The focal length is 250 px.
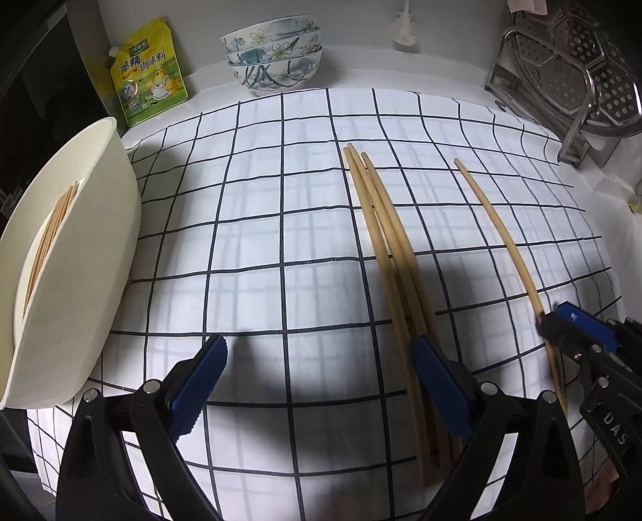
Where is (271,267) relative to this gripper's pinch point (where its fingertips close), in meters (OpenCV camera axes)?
(-0.029, -0.035, 0.013)

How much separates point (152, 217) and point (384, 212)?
183 mm

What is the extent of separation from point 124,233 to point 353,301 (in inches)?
6.15

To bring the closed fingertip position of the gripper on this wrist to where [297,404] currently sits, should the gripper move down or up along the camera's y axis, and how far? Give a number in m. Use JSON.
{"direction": "down", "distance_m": 0.033}

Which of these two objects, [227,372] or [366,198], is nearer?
[227,372]

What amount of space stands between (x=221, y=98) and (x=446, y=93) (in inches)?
13.15

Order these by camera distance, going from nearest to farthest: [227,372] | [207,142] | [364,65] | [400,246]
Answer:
[227,372], [400,246], [207,142], [364,65]

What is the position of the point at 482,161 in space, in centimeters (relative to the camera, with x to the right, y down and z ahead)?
(15.8, -10.6, 18.6)

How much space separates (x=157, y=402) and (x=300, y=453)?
0.247 ft

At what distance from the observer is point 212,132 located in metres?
0.208

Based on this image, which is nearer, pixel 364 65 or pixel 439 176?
pixel 439 176

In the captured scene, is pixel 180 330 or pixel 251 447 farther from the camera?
pixel 180 330

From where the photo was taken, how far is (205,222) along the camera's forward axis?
6.32 inches

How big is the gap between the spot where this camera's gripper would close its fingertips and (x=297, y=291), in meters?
0.026

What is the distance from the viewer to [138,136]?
0.831 feet

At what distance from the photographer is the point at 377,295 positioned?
13.3 cm

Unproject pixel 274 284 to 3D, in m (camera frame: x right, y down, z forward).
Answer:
(-0.026, 0.009, 0.138)

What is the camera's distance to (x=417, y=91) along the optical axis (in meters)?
0.261

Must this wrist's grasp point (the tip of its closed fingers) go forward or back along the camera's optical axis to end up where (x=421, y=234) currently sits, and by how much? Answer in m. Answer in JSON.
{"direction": "forward", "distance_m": 0.019}

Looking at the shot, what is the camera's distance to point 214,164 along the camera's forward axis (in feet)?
0.620

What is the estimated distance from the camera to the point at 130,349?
0.398 ft

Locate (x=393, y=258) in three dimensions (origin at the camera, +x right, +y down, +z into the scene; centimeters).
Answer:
(4.3, -0.6, 14.1)

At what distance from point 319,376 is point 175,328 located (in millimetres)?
91

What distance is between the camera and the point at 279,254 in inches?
5.77

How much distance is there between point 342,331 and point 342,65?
39.6 centimetres

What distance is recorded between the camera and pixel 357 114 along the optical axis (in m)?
0.207

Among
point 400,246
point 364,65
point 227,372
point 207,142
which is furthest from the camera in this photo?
point 364,65
